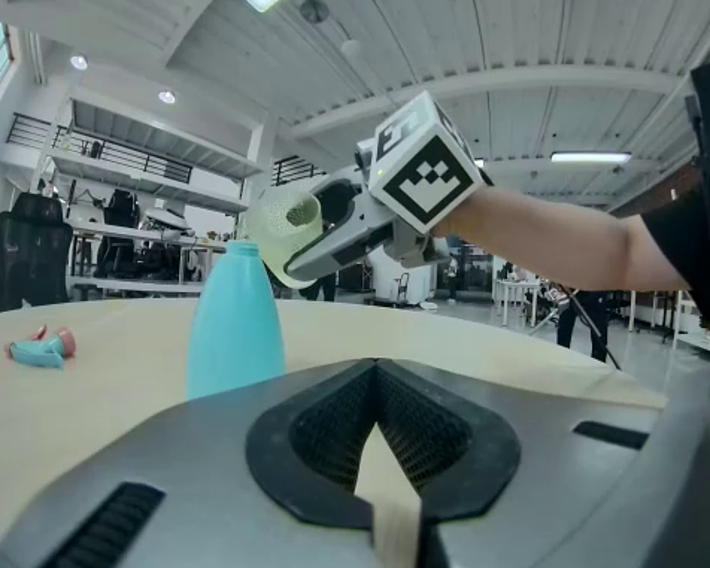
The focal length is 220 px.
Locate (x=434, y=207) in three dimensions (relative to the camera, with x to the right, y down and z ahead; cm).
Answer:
(6.0, -5.7, 15.6)

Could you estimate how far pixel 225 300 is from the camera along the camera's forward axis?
0.142m

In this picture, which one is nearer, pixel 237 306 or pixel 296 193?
pixel 237 306

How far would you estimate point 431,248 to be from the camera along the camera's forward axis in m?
0.233

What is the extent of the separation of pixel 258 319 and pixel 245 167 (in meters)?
2.527

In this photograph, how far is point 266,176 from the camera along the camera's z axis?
226.8 cm

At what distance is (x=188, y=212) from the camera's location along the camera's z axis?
570.5cm

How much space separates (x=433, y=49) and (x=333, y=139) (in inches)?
81.36

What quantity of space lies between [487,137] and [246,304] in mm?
3689

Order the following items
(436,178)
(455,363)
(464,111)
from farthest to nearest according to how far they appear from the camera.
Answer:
(464,111), (455,363), (436,178)

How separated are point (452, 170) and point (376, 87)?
2662 mm

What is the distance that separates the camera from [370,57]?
147.8 centimetres

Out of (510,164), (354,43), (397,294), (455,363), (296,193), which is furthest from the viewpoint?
(397,294)

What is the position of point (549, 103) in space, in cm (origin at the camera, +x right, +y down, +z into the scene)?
(220.9, -197.1, 149.5)

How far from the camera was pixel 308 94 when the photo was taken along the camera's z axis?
2.074m

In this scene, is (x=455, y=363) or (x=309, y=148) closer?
(x=455, y=363)

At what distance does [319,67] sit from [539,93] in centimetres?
239.6

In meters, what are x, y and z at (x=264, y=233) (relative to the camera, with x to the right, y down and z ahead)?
(-0.090, -0.048, 0.210)

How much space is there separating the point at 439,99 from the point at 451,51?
2.201 feet

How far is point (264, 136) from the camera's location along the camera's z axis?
2404mm

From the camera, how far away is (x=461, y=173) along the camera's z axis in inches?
5.35

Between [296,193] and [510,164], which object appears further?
[510,164]

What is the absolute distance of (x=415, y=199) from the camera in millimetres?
149
